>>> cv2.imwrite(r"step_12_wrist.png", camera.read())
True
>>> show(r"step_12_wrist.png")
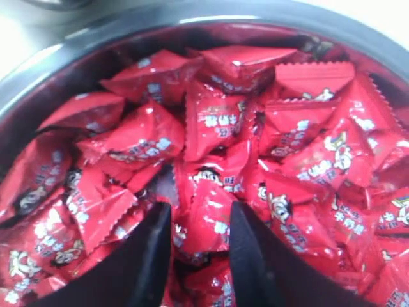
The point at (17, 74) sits 10 cm from the camera.
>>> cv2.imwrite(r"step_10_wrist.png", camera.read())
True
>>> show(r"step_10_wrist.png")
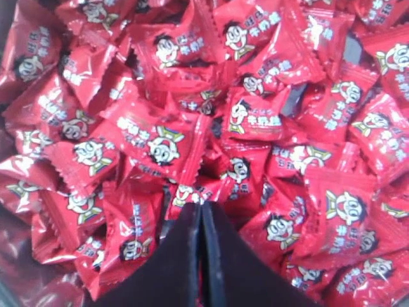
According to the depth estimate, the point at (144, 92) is 14 cm from the camera.
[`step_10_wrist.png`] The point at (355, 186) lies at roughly 13 cm from the camera.
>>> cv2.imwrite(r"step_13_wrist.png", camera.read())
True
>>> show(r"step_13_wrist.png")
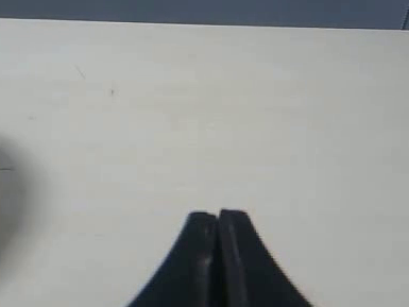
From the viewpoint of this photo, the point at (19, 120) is 48 cm away.
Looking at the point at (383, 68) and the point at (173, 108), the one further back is the point at (383, 68).
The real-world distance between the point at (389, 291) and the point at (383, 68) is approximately 32 cm.
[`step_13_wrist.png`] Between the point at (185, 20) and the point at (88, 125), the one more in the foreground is the point at (88, 125).
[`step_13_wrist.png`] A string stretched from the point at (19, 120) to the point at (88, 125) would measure 6 cm.
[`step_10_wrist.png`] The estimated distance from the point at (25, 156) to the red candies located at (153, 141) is 6 cm.
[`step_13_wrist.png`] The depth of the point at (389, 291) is 35 cm.
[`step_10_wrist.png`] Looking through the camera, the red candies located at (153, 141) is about 12 cm away.
